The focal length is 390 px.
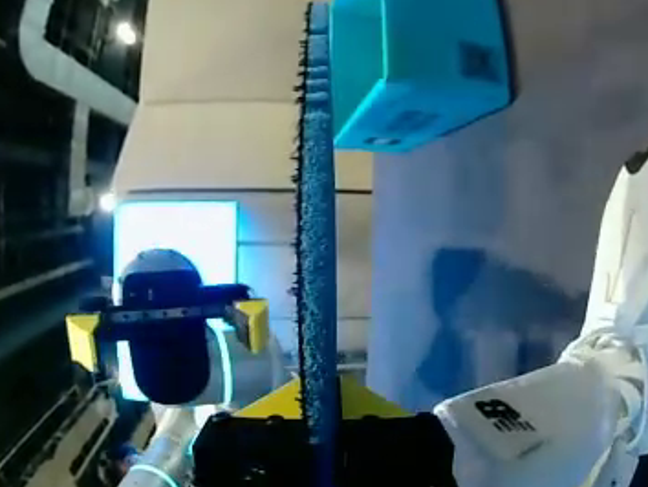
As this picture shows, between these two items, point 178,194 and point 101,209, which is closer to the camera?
point 178,194

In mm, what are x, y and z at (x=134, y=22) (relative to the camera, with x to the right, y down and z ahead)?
(-2957, -3421, 4762)

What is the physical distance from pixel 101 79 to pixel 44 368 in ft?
15.080

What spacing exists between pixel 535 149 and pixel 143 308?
36.8 cm

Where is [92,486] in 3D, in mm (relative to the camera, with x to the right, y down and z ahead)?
(-4185, 4422, 5025)

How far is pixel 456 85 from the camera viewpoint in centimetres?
33.9

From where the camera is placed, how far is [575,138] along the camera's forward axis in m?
0.262

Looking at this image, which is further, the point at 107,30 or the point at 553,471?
the point at 107,30

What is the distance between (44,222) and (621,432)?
5.971 meters

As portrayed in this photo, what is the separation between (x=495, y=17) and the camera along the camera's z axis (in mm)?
337

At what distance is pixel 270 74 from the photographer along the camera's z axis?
212.5cm

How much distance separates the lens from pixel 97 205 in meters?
5.514

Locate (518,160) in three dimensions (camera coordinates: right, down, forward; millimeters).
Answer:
(196, -83, 347)

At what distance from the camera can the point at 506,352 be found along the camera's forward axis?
0.367 metres

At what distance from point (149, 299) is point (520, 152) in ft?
1.192

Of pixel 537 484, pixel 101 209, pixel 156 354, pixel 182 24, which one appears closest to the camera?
pixel 537 484

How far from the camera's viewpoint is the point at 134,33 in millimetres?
4852

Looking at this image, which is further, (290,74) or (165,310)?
(290,74)

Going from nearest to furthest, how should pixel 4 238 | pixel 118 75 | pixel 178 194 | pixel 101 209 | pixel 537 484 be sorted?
pixel 537 484 < pixel 178 194 < pixel 4 238 < pixel 118 75 < pixel 101 209

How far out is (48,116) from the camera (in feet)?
13.680

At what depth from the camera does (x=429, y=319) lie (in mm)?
588

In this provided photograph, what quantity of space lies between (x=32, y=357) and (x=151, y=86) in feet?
15.241

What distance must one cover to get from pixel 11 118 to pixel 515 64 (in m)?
5.427
